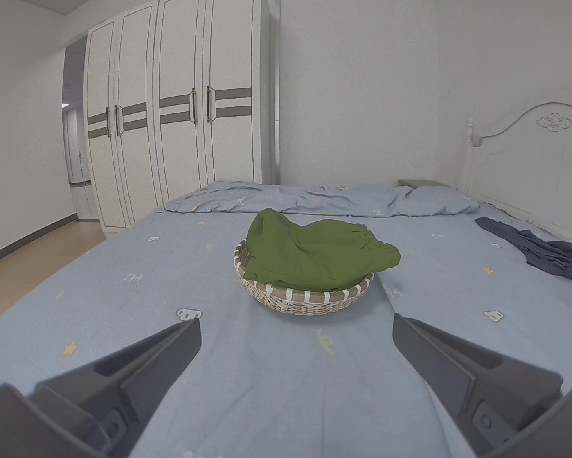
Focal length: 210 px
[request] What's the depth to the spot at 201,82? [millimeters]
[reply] 1190
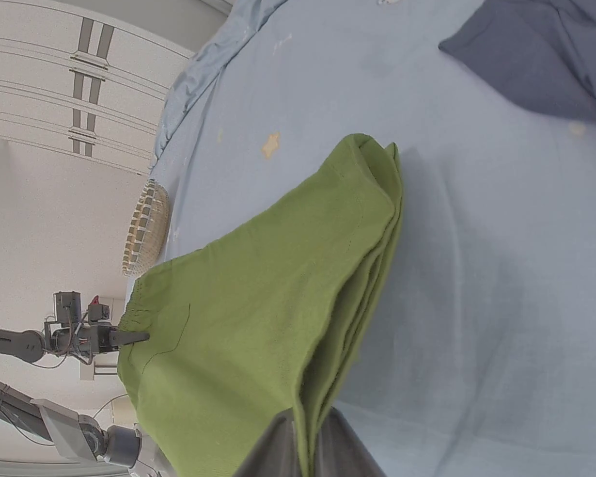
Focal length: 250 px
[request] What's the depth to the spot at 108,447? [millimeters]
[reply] 310
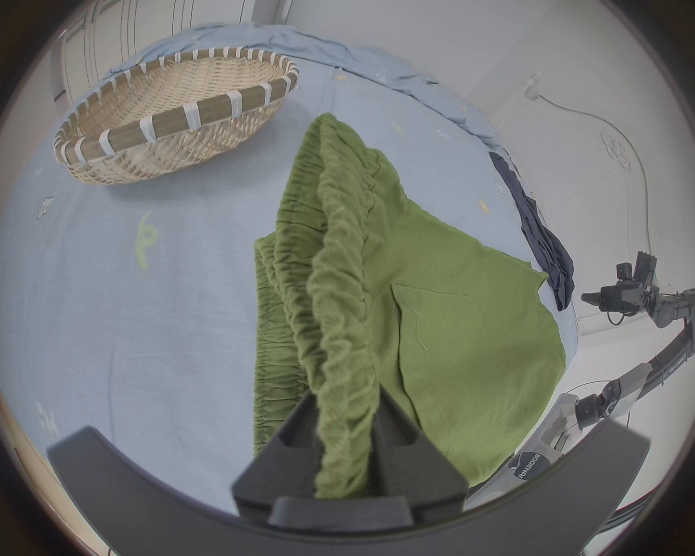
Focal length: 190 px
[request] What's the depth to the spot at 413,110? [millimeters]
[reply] 385
